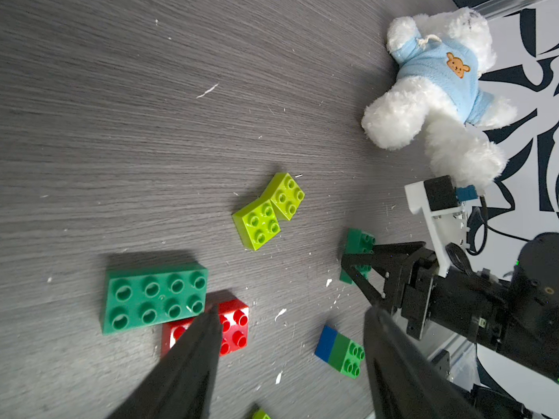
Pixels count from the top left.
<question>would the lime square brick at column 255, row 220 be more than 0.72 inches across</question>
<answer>yes</answer>
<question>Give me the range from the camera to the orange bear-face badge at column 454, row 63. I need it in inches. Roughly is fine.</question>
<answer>15 inches</answer>
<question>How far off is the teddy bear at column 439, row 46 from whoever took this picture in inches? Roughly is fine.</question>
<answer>15 inches</answer>
